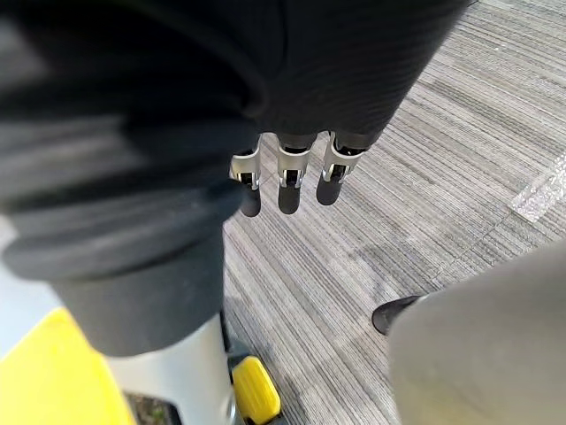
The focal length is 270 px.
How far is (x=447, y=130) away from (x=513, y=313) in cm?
60.8

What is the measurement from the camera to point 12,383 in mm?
277

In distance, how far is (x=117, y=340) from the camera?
5.5 centimetres

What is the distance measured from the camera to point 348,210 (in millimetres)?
604

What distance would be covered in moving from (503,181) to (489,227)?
0.099m

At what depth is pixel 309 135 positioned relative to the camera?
0.359 feet

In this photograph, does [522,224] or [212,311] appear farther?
[522,224]

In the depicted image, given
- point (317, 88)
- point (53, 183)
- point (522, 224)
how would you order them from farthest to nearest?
point (522, 224)
point (317, 88)
point (53, 183)

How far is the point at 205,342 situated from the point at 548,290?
0.370ft

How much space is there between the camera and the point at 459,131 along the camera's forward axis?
56.9 cm

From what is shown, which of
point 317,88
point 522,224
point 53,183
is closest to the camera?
point 53,183

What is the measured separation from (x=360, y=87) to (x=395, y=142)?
2.047 ft

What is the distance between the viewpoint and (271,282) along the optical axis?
620 millimetres

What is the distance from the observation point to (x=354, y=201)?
1.989 ft

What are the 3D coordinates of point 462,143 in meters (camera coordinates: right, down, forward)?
(0.393, -0.164, 0.558)

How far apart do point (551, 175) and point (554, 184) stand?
1.8 cm

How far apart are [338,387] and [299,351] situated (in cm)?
9.4

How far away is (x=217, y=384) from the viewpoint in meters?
0.070

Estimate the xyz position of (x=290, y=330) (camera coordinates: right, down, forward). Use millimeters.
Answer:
(33, 230, 570)

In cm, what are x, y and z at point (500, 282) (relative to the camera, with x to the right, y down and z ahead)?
(8.7, 2.3, 10.3)

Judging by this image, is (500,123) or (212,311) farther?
(500,123)

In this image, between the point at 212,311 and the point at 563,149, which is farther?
the point at 563,149

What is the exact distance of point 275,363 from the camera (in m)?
0.561
